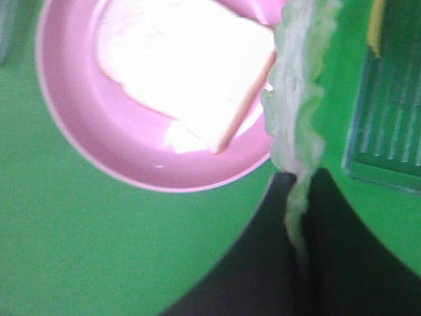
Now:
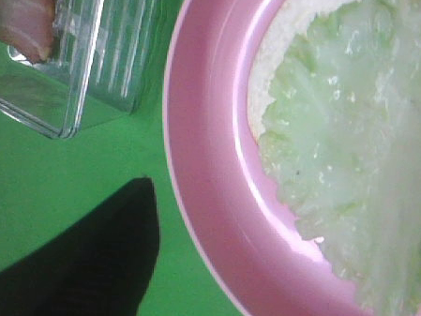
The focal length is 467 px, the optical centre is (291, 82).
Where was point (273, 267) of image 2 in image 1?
[114, 146]
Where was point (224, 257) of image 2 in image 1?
[83, 141]
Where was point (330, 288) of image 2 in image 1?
[150, 152]
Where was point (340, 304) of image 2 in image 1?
[156, 159]
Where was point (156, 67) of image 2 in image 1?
[21, 35]
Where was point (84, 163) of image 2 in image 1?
out of view
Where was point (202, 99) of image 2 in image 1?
[63, 50]
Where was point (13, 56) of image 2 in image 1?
out of view
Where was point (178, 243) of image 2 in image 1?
[41, 152]
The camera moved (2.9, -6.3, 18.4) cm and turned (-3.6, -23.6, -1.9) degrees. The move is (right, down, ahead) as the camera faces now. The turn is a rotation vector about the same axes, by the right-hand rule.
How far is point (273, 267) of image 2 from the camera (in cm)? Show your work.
Match in image 1: (114, 146)
Lens distortion: small
Without the rotation = (114, 146) rotated by (3.6, 23.6, 1.9) degrees = (313, 110)
Shift in y = 110 − 267 = -157 px
Pixels from centre = 110 − 82 = 28 px
Depth = (focal length × move down − pixels from centre × move ahead) / shift = (467 × (-6.3) − 28 × 18.4) / (-157) = (-2942.1 − 515.2) / (-157) = -3457.3 / (-157) = 22.0 cm
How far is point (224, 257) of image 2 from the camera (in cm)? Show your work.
Match in image 1: (83, 141)
Lens distortion: small
Without the rotation = (83, 141) rotated by (3.6, 23.6, 1.9) degrees = (287, 104)
Shift in y = 104 − 257 = -153 px
Pixels from centre = 104 − 82 = 22 px
Depth = (focal length × move down − pixels from centre × move ahead) / shift = (467 × (-6.3) − 22 × 18.4) / (-153) = (-2942.1 − 404.8) / (-153) = -3346.9 / (-153) = 21.9 cm
